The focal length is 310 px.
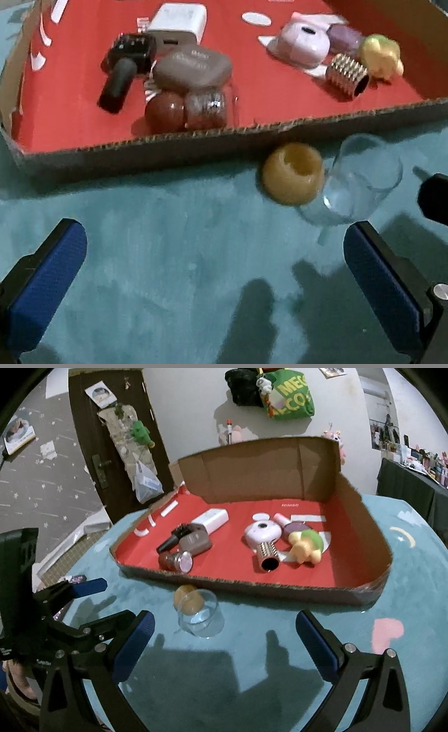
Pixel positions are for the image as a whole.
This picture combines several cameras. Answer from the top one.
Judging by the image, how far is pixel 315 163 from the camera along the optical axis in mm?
171

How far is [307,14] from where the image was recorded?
0.317 meters

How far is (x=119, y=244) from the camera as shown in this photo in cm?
15.1

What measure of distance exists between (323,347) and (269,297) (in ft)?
0.122

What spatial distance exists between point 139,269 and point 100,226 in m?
0.032

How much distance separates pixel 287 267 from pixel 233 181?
5.8cm

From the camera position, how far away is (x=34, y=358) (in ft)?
0.362

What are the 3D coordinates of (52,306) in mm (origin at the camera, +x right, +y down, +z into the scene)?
(-51, 40, 81)

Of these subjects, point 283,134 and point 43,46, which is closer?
point 283,134

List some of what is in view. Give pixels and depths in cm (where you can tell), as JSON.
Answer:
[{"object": "amber holder", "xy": [292, 173], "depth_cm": 16.7}, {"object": "clear glass cup", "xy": [361, 180]}, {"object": "cardboard tray", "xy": [165, 150], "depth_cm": 15.2}]

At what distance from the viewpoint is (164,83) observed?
207mm

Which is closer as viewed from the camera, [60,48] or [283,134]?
[283,134]

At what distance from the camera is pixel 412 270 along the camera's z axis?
7.9 cm

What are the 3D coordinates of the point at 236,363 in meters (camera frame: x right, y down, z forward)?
(0.006, 0.082, 0.123)

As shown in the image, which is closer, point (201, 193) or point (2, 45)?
point (201, 193)

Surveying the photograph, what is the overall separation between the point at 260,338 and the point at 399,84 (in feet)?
0.811

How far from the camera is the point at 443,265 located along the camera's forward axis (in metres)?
0.153

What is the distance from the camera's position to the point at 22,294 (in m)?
0.067
